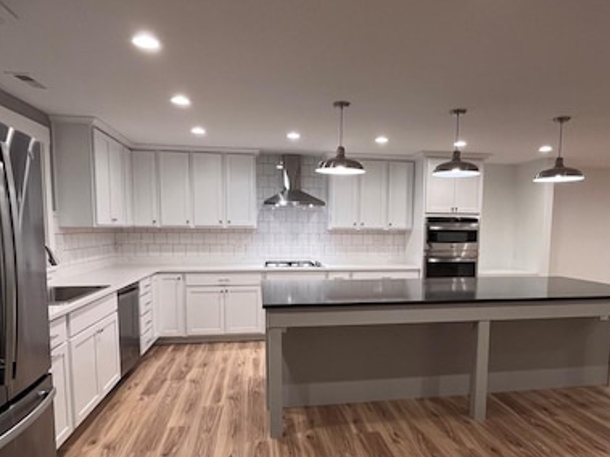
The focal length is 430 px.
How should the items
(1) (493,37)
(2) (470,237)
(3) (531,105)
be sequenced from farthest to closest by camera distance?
(2) (470,237)
(3) (531,105)
(1) (493,37)

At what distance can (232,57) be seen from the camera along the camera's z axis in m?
2.69

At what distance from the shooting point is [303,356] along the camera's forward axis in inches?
126

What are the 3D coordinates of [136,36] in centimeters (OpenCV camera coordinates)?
(-88, -101, 247)

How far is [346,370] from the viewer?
10.6 feet

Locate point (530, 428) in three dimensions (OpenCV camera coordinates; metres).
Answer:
(1.58, 1.40, 2.74)

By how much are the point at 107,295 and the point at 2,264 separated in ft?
6.00

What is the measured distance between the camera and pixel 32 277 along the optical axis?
77.2 inches

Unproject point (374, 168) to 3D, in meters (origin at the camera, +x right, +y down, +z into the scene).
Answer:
(0.97, -0.79, 5.83)

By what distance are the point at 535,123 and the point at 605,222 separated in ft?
11.8

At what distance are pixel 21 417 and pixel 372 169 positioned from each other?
4820 mm

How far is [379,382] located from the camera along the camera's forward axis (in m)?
3.27

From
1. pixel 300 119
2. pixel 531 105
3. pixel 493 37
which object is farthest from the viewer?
pixel 300 119

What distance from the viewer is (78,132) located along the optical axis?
4390mm

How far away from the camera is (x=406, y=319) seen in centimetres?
281

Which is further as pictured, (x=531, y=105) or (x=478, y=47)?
(x=531, y=105)

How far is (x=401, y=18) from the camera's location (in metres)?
2.14

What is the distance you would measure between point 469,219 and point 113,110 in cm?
434

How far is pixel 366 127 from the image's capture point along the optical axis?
4.32 meters

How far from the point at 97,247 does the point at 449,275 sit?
4397 millimetres

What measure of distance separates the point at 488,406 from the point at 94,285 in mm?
3401

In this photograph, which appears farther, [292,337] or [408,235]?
[408,235]

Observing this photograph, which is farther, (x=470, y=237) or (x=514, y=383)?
(x=470, y=237)
